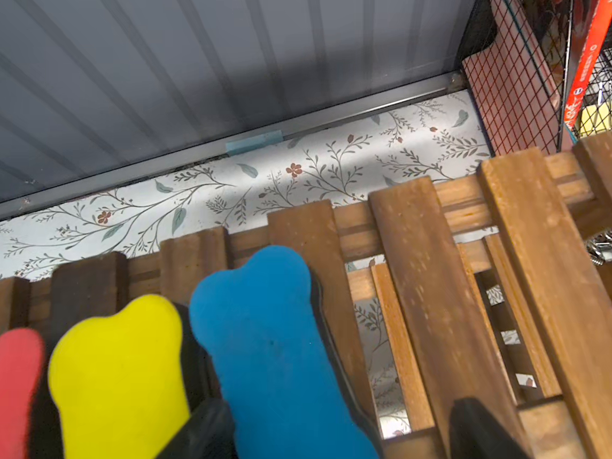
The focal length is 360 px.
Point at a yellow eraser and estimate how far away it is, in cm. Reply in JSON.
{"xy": [113, 370], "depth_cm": 10.1}
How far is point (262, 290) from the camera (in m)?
0.108
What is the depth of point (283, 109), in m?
0.470
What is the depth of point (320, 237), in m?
0.131
